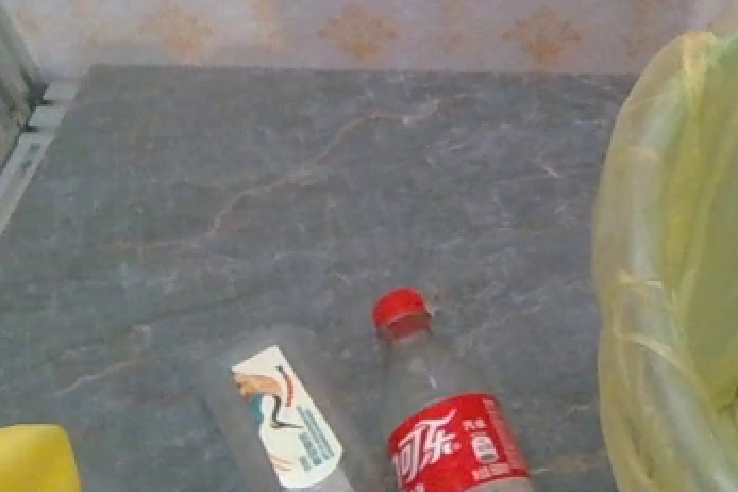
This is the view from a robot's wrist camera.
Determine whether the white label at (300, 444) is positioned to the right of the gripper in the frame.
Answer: no
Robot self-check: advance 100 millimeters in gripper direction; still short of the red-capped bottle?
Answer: yes
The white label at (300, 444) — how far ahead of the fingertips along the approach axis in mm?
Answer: about 225 millimeters
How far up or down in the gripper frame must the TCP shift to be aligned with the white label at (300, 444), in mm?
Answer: down by 234 millimeters
